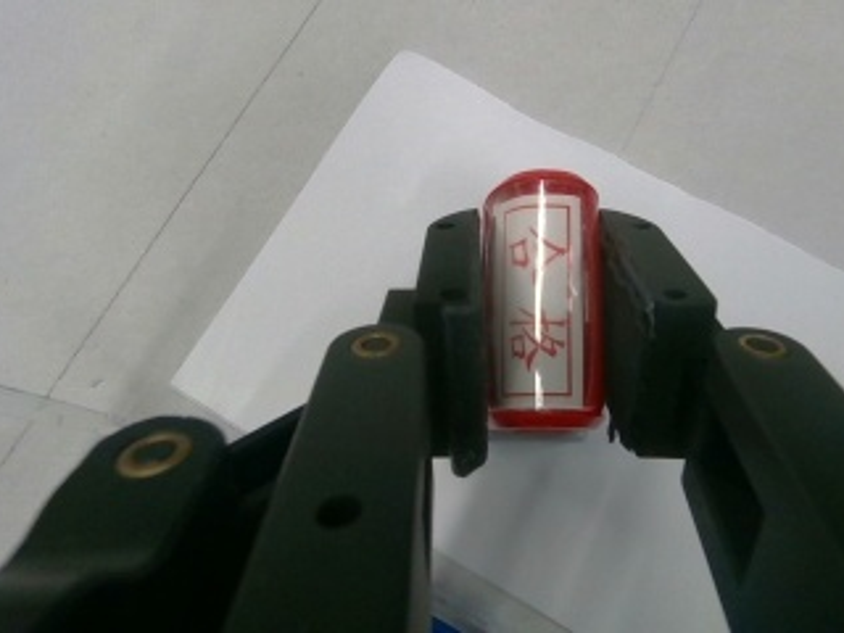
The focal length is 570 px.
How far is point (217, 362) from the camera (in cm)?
13.3
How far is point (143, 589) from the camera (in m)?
0.048
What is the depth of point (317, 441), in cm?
6.2
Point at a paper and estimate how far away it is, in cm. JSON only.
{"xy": [784, 301], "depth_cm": 13.7}
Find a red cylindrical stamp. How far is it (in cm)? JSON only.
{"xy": [542, 299], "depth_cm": 10.3}
